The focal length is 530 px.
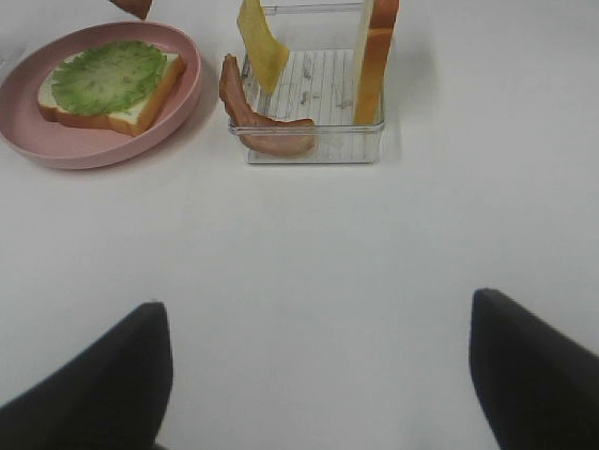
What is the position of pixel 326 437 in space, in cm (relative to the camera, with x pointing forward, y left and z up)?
(33.7, -1.7, -12.9)

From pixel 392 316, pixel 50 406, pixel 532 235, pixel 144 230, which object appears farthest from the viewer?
pixel 144 230

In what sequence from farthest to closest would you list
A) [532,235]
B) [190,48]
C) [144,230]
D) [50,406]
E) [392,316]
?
[190,48] → [144,230] → [532,235] → [392,316] → [50,406]

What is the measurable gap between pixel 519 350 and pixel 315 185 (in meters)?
0.369

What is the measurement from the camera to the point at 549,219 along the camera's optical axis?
1.371 feet

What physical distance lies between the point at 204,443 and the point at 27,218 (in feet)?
0.831

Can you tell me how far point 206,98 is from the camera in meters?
0.539

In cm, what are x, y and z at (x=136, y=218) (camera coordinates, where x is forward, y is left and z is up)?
(45.5, 13.7, 0.6)

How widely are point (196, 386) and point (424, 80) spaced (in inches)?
14.06

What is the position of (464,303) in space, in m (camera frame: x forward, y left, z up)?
(0.381, -0.117, -0.055)

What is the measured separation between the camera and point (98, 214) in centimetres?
45.9

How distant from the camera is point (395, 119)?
499 mm

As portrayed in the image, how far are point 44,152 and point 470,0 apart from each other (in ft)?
1.588

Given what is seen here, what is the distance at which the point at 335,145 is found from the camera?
454 millimetres

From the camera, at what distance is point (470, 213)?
42.7 centimetres

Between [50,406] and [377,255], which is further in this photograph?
[377,255]

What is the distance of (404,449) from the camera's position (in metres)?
0.329

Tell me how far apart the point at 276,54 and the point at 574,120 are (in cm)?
29.6

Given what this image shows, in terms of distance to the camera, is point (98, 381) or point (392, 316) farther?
point (392, 316)

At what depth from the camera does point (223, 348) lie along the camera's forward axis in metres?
0.378

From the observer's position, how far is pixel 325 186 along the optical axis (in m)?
0.457

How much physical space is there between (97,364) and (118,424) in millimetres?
11

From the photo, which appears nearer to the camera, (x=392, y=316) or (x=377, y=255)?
(x=392, y=316)
